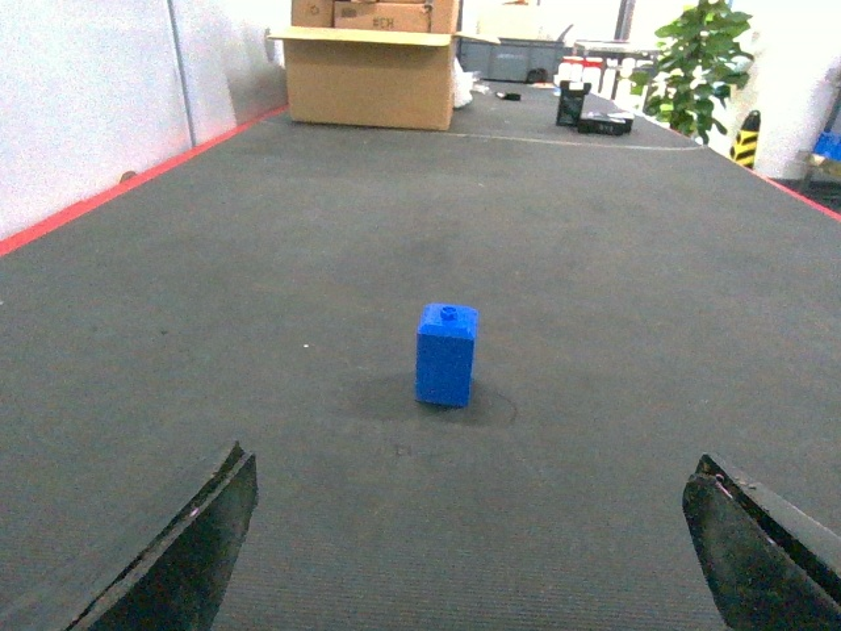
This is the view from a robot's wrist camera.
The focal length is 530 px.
Query: To pick up the bright-blue rectangular block near <448, 327>, how wide is it across? Tell me briefly.
Result: To grasp the bright-blue rectangular block near <448, 327>, the gripper must open about 0.044 metres.
Query: how long is the thing, the bright-blue rectangular block near <448, 327>
Tell me briefly.
Result: The length of the bright-blue rectangular block near <448, 327> is about 0.083 metres.
